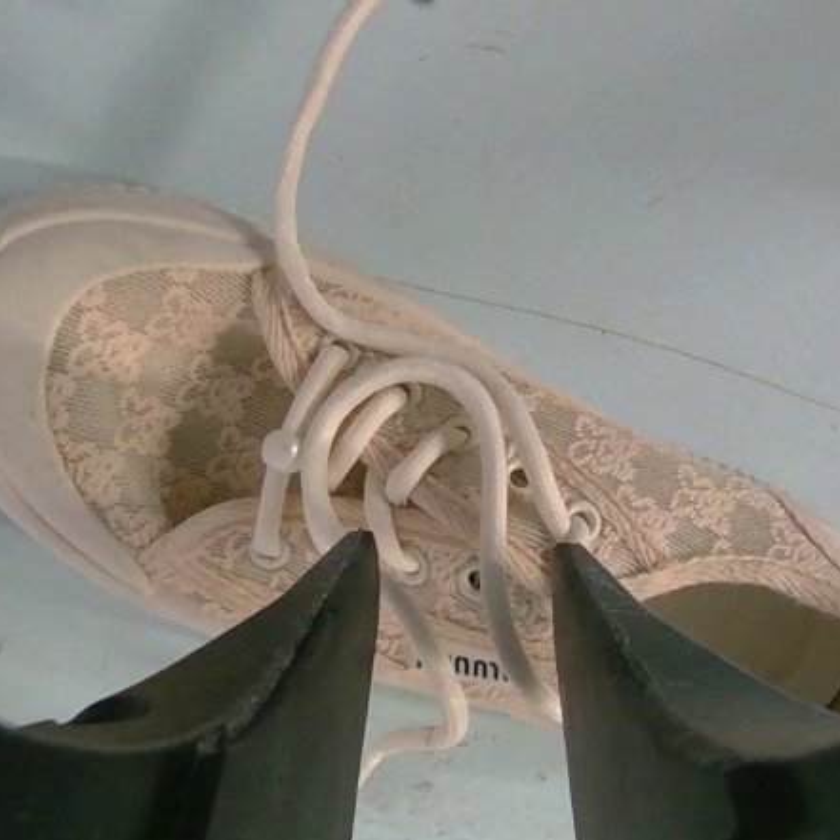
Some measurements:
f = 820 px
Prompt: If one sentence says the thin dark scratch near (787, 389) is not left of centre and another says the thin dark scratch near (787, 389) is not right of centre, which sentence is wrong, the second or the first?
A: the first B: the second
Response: B: the second

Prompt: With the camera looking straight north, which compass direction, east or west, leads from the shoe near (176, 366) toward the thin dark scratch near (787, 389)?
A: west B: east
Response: B: east

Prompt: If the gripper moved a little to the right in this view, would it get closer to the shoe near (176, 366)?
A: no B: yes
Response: A: no

